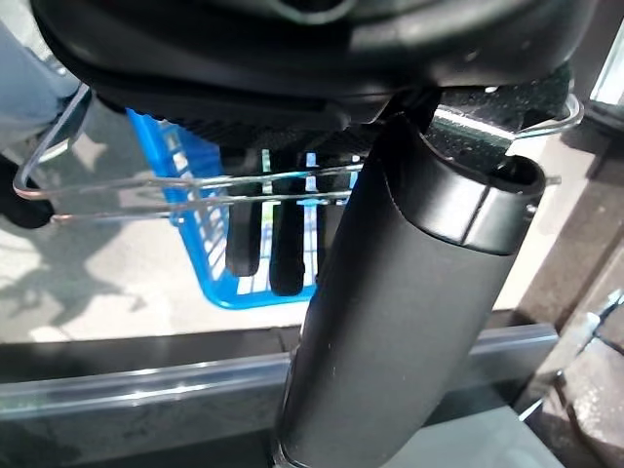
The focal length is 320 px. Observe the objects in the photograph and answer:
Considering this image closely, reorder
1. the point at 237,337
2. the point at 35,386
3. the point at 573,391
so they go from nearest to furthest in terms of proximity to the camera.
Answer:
the point at 35,386, the point at 237,337, the point at 573,391

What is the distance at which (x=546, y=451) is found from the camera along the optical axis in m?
0.954

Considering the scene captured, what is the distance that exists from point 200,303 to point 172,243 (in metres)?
0.150

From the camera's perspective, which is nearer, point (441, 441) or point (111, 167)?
point (111, 167)

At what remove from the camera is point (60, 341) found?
59.8 centimetres

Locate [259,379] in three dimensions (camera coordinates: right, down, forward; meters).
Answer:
(-0.116, 0.280, 0.605)

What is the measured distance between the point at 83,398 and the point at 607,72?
1.023 meters

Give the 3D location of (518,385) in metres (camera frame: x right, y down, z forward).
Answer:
(0.620, 0.483, 1.001)

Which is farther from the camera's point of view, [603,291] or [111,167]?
[603,291]

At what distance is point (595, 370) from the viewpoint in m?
1.017

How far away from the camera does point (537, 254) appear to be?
976 millimetres

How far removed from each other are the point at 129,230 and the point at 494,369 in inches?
38.03

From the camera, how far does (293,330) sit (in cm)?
75.5

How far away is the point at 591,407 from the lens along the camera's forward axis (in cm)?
101.4

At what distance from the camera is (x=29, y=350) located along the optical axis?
574mm

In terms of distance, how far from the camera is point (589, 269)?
0.887 m

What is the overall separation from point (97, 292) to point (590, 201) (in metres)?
1.225

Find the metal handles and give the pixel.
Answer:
[195,183]
